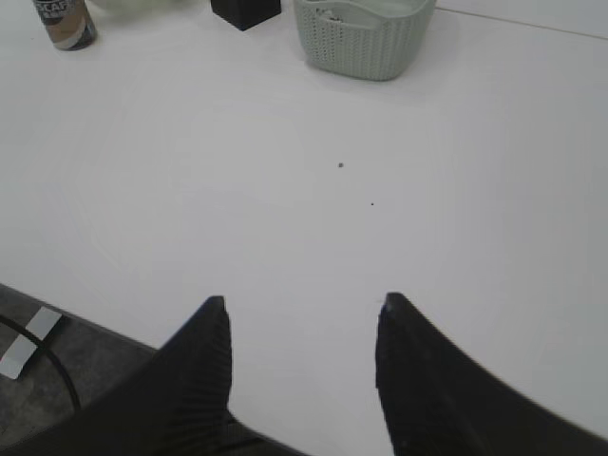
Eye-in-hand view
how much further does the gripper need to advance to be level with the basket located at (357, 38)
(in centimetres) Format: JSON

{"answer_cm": 43.6}

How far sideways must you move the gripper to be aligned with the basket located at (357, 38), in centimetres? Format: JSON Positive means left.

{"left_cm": -6.9}

